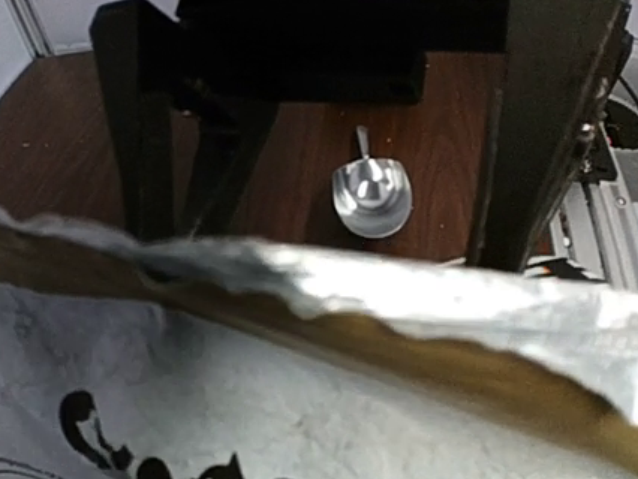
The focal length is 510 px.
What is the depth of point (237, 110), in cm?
14.1
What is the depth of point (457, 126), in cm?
47.4
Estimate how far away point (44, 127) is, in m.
0.575
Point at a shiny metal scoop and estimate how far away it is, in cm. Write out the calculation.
Pixel: (369, 186)
Edge pixels: (345, 165), (402, 225)
Apparent size = √((402 − 345)² + (225 − 165)²) = 83 px
Actual size ≈ 6.7 cm
Depth = focal length × actual size / apparent size = 510 × 6.7 / 83 = 41.2 cm
